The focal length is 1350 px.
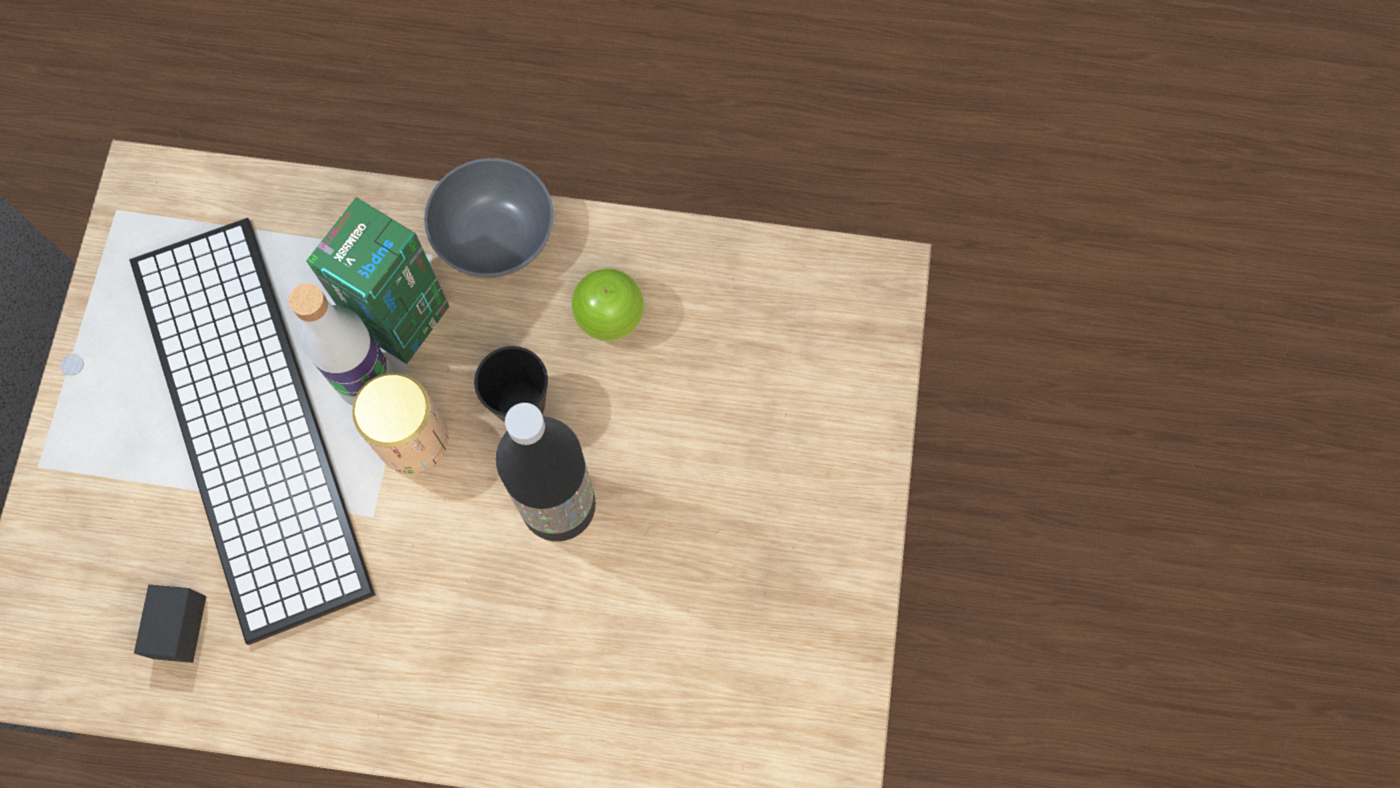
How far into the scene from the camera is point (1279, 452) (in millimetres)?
2276

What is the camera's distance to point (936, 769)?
211.7 cm

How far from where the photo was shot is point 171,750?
6.937ft

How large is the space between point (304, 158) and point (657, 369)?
50.20 inches

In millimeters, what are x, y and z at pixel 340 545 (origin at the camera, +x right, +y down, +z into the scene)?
(-354, 149, 1333)

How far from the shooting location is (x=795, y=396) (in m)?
1.401

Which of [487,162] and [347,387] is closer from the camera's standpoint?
[347,387]

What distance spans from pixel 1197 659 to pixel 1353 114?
1.059 meters

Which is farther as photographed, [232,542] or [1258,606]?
[1258,606]

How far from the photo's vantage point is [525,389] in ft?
4.582

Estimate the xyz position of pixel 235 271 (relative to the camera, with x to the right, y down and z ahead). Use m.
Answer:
(-0.487, -0.128, 1.418)

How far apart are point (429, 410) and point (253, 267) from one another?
0.294m

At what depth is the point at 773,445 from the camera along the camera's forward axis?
1385 mm

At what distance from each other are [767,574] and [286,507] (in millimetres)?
483

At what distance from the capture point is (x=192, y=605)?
129.8 centimetres

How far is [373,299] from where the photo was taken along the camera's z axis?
1243 mm

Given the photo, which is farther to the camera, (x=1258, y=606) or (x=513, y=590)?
(x=1258, y=606)
